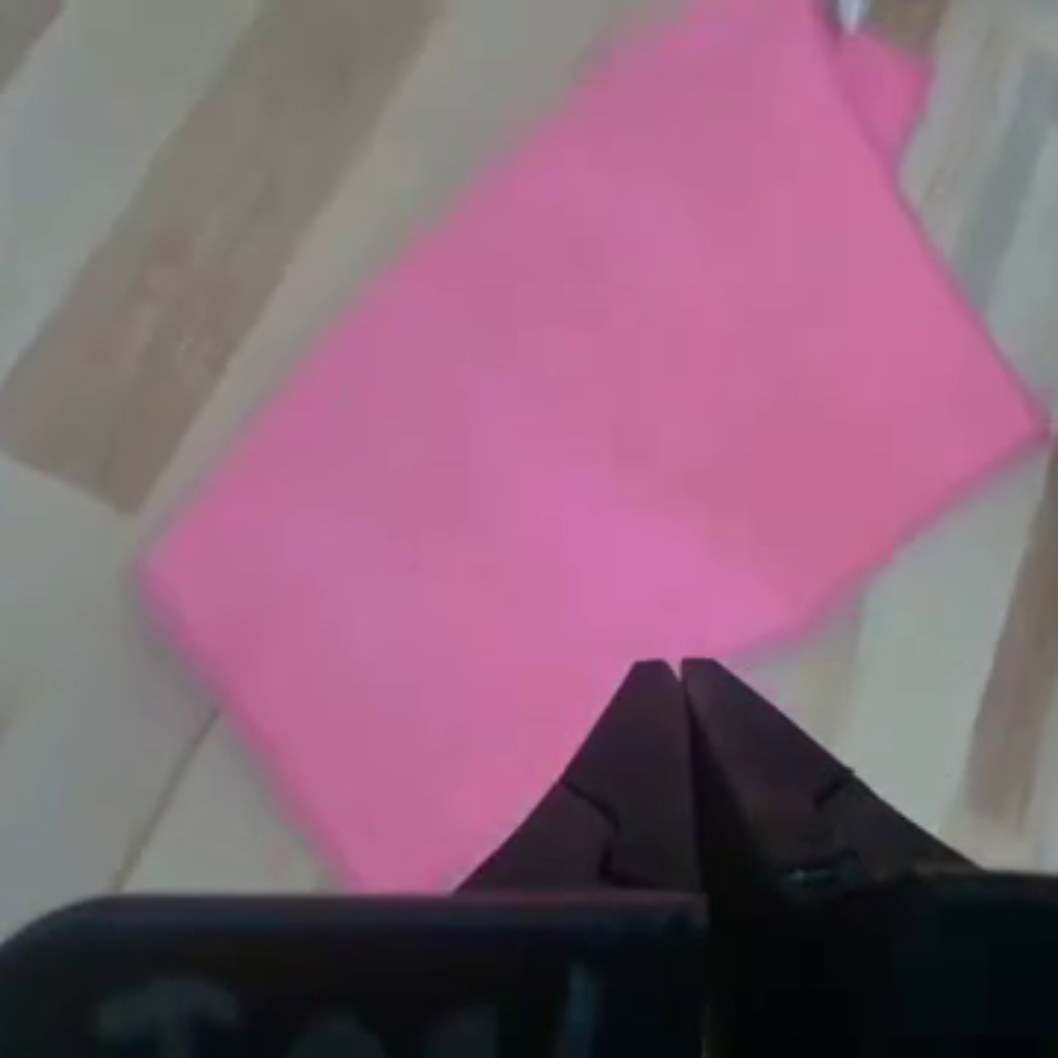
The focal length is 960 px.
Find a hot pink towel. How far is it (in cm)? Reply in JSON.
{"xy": [659, 395], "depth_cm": 30.7}
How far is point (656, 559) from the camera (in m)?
0.297
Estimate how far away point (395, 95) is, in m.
0.299
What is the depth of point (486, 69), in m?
0.311
